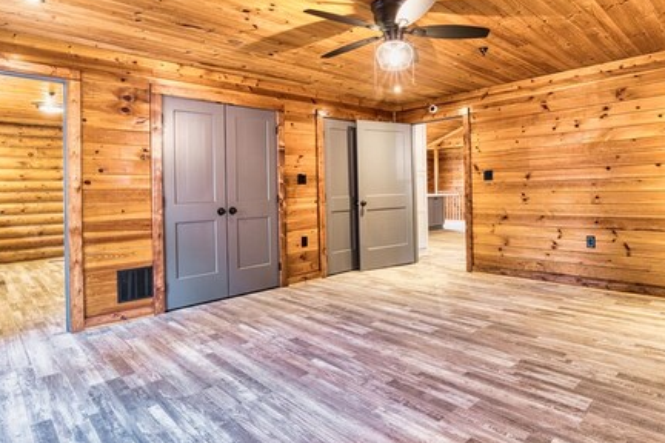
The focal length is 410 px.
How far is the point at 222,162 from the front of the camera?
15.5ft

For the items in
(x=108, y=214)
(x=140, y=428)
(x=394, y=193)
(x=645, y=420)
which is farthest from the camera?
(x=394, y=193)

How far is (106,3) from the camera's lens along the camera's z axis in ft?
9.53

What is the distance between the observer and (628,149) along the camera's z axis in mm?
3962

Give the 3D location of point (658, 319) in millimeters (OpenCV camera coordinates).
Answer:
(2816, 843, 3308)

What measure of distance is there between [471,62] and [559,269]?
2.64m

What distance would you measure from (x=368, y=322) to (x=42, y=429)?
2.24m

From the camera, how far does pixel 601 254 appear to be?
427cm

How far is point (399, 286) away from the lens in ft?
16.2

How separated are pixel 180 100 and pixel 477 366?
12.4 ft

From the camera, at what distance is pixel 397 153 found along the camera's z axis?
19.6 ft

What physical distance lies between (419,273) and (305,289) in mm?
1604

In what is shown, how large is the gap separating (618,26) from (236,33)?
321 centimetres

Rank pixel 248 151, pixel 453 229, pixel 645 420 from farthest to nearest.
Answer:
1. pixel 453 229
2. pixel 248 151
3. pixel 645 420

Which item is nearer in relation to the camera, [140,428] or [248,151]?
[140,428]

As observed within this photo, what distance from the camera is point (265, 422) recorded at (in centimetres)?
232

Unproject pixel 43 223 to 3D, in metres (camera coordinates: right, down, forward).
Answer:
(-5.04, -0.02, 8.04)

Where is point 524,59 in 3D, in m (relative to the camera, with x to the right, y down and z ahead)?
(1.99, -1.69, 3.89)

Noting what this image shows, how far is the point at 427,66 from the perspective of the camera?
4230 millimetres

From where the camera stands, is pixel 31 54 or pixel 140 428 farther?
pixel 31 54

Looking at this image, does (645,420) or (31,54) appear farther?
(31,54)

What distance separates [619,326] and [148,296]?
431 centimetres

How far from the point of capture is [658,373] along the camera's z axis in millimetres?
2415
